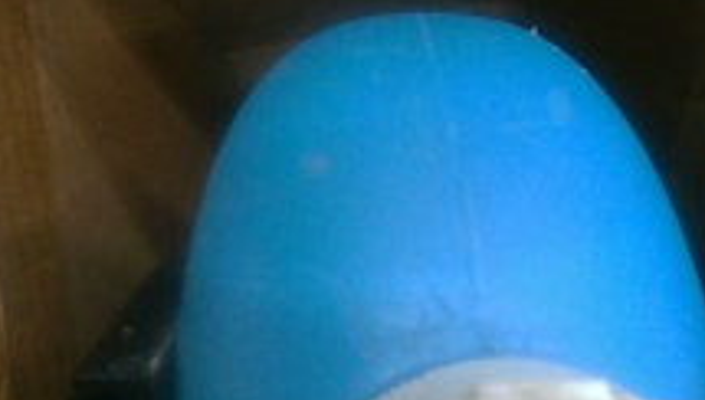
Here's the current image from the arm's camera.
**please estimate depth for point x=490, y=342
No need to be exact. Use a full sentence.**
The camera is separated from point x=490, y=342 by 70 mm.

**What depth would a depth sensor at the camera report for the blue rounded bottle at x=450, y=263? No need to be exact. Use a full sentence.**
The camera is separated from the blue rounded bottle at x=450, y=263 by 74 mm.

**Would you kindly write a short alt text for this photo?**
A blurry close-up of a smooth, rounded blue object against a dark and brown background.

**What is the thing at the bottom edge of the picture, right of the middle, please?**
A pale, whitish curved piece, partly cut off

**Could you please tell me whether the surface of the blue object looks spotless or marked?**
It looks marked, with some faint scratches and smudges.

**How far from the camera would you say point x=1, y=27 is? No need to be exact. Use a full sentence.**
Looking through the camera, point x=1, y=27 is about 88 mm away.

